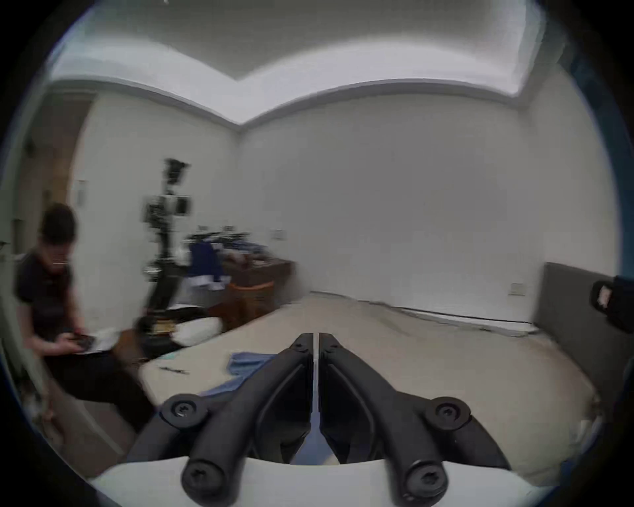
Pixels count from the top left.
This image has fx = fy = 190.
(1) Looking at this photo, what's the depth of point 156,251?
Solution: 1.08 m
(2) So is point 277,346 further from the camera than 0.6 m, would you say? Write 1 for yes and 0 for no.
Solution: 1
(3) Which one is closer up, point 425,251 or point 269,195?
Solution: Point 425,251
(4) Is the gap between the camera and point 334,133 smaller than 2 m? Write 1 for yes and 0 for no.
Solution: 1
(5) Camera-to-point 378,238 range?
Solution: 1.43 m
